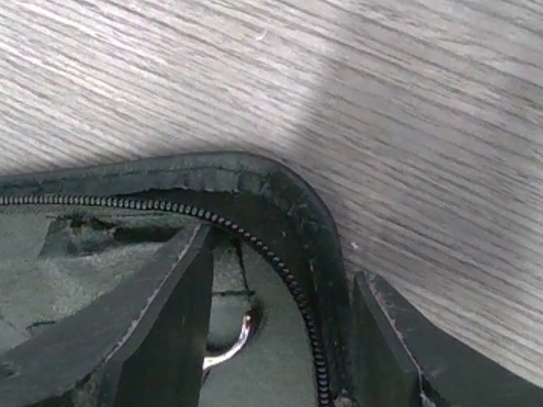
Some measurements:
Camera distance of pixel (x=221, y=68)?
15.7 cm

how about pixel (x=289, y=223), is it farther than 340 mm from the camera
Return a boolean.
False

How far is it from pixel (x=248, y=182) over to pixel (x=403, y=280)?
4.3 cm

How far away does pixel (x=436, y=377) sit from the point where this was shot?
8.2 cm

